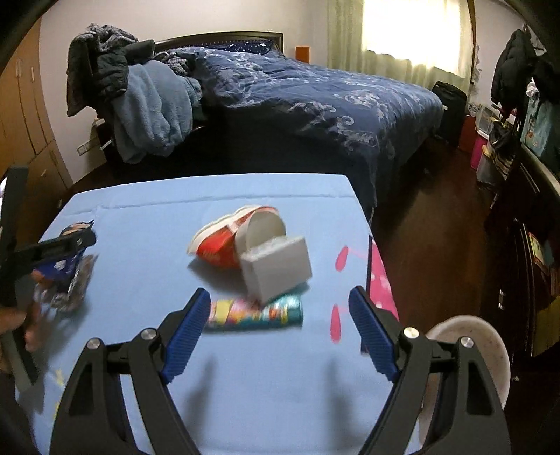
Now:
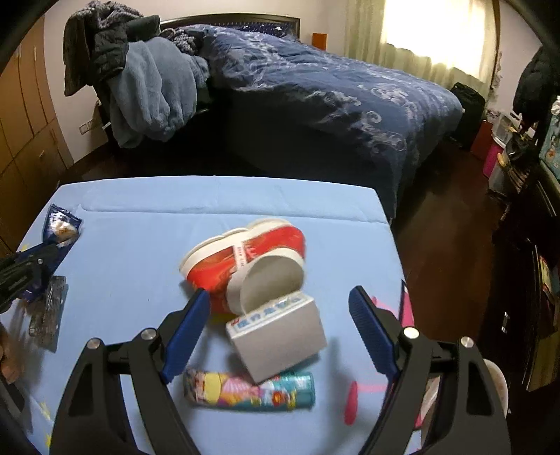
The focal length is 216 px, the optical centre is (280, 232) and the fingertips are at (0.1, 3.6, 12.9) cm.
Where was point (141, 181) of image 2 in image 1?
[153, 183]
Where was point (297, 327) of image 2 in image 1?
[289, 257]
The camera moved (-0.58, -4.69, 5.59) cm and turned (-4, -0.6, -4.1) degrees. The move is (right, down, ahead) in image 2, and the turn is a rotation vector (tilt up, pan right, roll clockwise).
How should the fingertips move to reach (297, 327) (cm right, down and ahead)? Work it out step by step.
In image 1: (289, 257)
Lens distortion: too large to triangulate
Depth by eye: about 10.1 cm
Right of the camera: about 0.8 cm
Down from the camera: about 4.8 cm
Offset = (right, down, depth) - fingertips = (0.8, 4.8, 10.1) - (0.1, 3.6, 12.9) = (0.7, 1.2, -2.8) cm
Between the fingers? maybe
